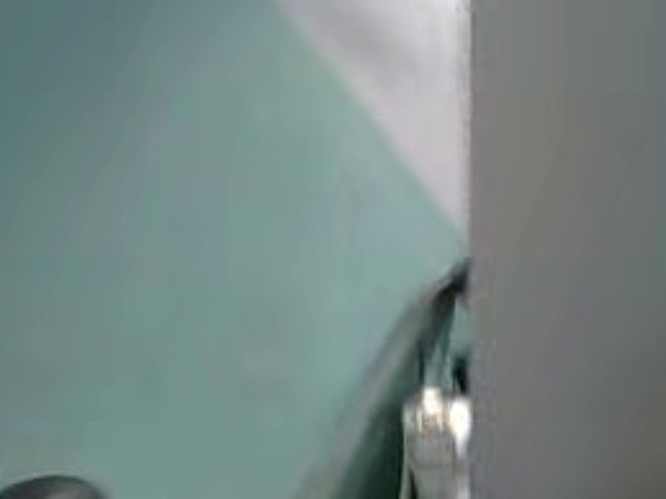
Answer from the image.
Pixel x=317, y=248 sits 83.8 cm from the camera.
Between pixel x=27, y=489 and pixel x=623, y=389, the one closer to the camera is pixel x=623, y=389.
The depth of pixel x=353, y=374 is 88.0 cm.
Between pixel x=333, y=127 and pixel x=621, y=294, the one lying at greater depth is pixel x=333, y=127.
The z-distance from the camera to pixel x=657, y=273 is 6.3 cm.
Taking depth into account, pixel x=353, y=374 and pixel x=333, y=127 are 20.6 cm apart.
